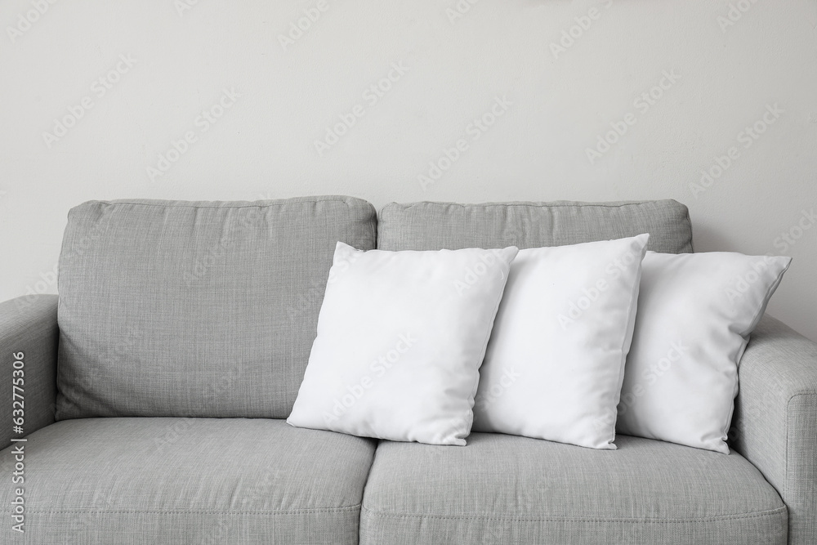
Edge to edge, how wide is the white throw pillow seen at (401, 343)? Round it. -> 0.4 meters
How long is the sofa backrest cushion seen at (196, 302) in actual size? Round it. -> 0.7 meters
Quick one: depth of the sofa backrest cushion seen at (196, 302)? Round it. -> 2.1 meters
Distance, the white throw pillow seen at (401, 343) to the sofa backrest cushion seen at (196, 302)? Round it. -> 0.5 meters
